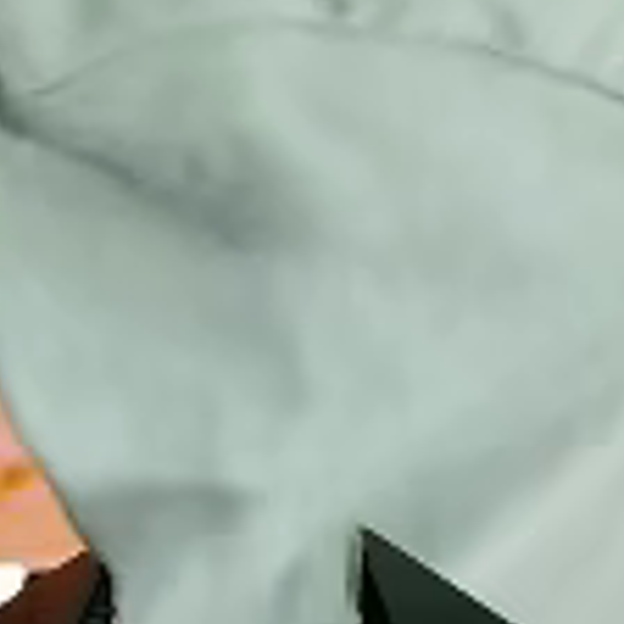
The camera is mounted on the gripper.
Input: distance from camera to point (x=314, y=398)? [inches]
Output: 7.0
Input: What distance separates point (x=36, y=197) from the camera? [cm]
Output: 13.9
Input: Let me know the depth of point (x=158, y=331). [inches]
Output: 6.2
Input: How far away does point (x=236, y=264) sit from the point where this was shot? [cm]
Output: 15.7
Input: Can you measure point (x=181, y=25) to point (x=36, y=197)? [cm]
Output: 2.3
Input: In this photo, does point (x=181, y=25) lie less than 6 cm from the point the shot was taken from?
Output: No.
